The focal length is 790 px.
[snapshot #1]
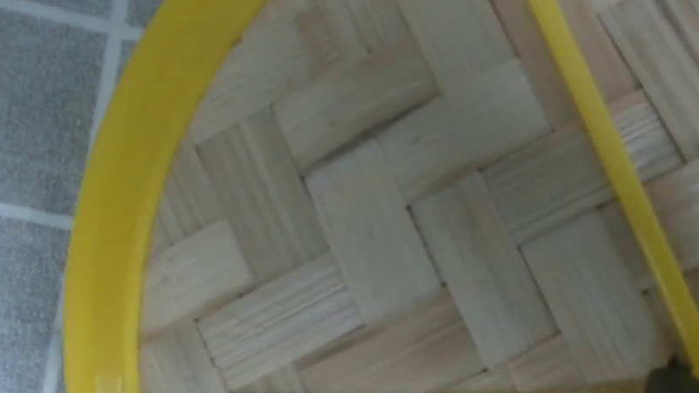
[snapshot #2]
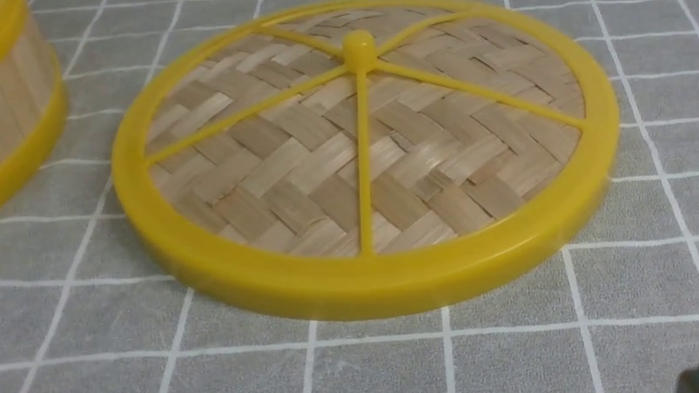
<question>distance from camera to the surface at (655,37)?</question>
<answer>Close to 16.3 in.</answer>
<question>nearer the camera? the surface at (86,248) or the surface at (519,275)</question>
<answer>That's the surface at (519,275).</answer>
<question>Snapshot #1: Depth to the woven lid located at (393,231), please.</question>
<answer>Estimated at 5.5 in.</answer>
